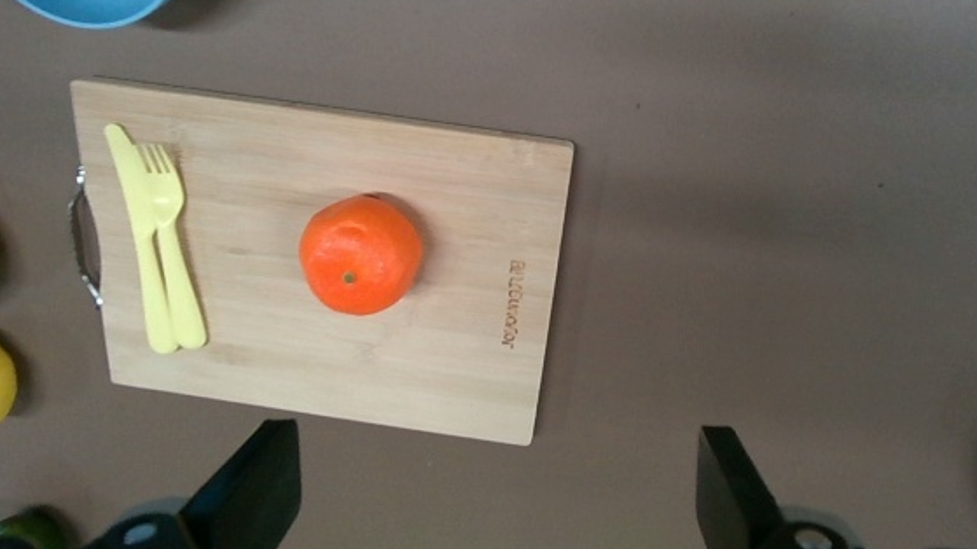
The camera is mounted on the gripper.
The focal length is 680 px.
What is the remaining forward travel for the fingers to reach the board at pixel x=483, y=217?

0.293 m more.

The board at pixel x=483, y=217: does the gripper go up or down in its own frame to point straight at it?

The gripper should go up.

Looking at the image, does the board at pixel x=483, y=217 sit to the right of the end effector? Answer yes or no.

no

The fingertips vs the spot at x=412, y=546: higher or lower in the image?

In the image, the fingertips appear higher than the spot at x=412, y=546.

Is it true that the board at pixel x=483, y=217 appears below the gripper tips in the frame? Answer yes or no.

No.

